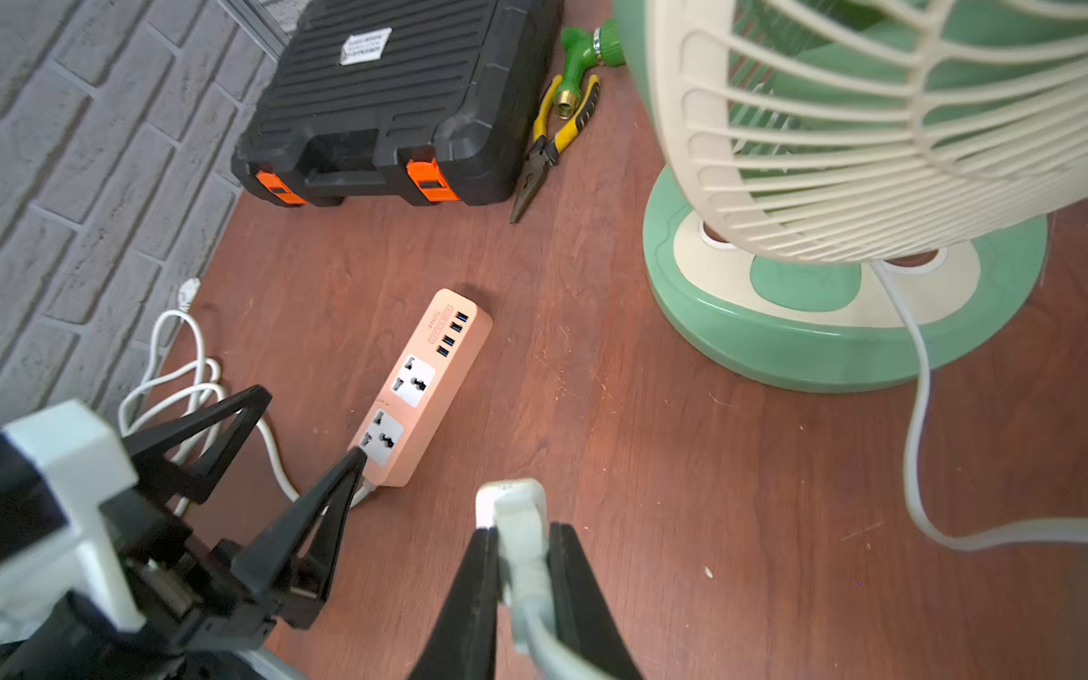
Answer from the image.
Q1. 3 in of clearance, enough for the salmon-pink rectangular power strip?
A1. yes

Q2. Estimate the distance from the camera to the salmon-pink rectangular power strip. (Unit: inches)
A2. It's roughly 13.0 in from the lens.

